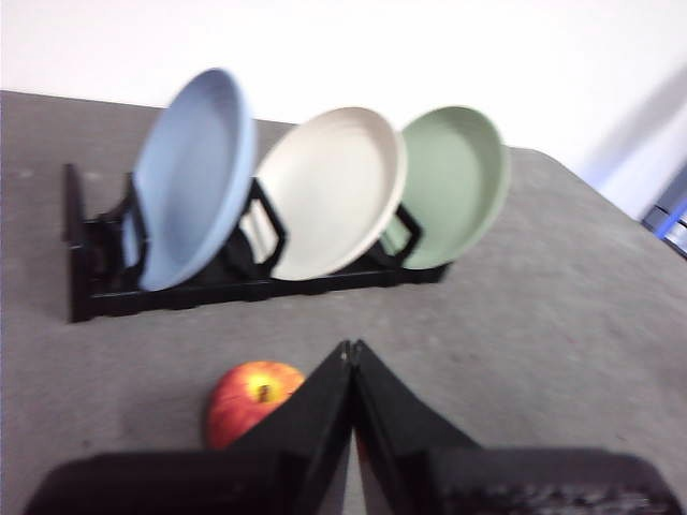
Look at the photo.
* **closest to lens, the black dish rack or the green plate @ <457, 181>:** The black dish rack.
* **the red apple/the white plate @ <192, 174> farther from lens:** The white plate.
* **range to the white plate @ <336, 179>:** 52.1 cm.
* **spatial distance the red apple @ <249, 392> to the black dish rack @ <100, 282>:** 18.6 cm.
